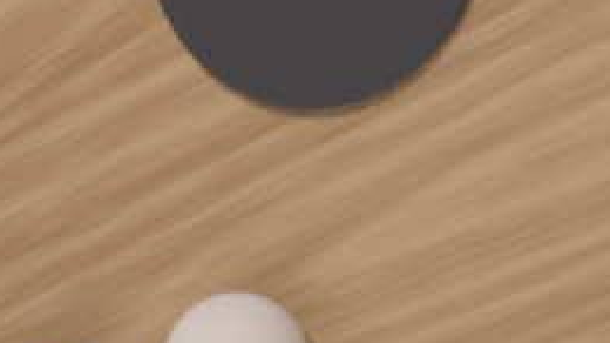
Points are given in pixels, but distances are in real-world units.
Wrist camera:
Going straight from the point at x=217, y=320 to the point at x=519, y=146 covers 95 millimetres.
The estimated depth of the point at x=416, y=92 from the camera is 298 millimetres.
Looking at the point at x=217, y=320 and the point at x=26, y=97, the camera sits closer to the point at x=217, y=320.
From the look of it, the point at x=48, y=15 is 346 millimetres from the camera.
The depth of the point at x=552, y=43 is 281 millimetres.
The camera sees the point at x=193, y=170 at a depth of 330 millimetres.
